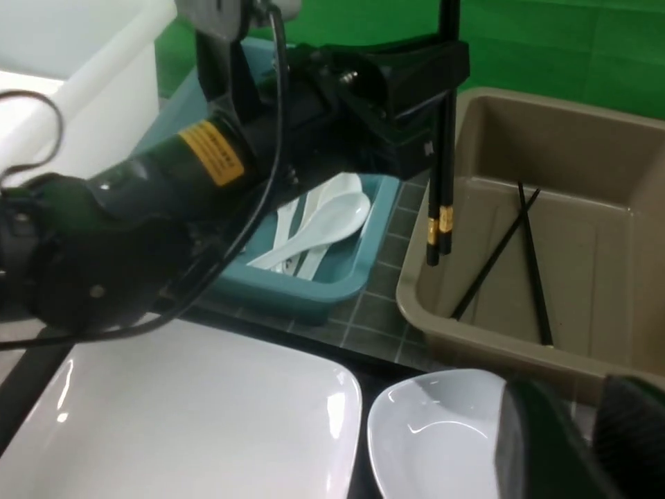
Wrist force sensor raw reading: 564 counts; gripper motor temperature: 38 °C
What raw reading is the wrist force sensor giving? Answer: The wrist force sensor reads 564 counts.
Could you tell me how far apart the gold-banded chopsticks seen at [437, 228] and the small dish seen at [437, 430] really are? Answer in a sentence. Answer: I get 16.1 centimetres.
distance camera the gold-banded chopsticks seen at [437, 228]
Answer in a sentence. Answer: It's 41.7 centimetres away.
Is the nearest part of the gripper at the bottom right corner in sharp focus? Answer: No, it's blurry.
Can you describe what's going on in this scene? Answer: A black robot arm is holding a pair of dark chopsticks with gold bands near a tan bin that has more chopsticks in it. Behind the arm is a blue-green bin of white spoons, and white dishes sit in the foreground. A green backdrop covers the back of the scene.
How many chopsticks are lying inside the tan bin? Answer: Two chopsticks are lying in the tan bin.
